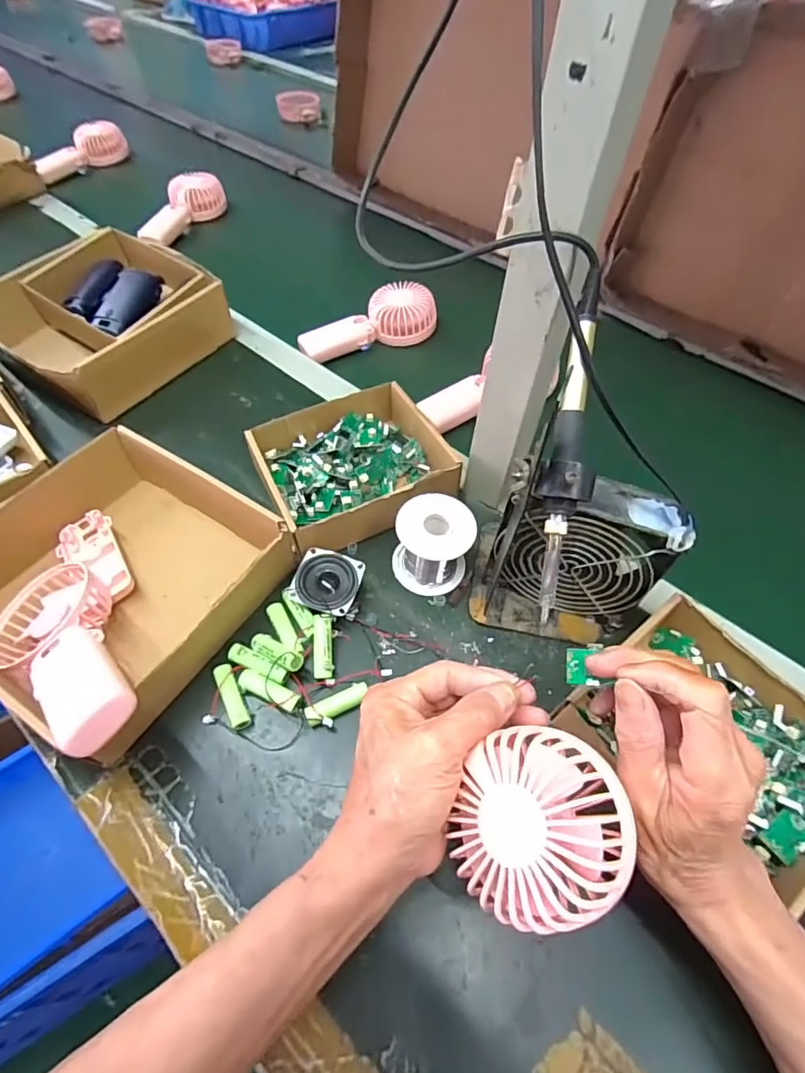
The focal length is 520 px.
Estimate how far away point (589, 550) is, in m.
0.37
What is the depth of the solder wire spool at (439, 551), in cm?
45.1
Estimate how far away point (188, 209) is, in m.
0.80
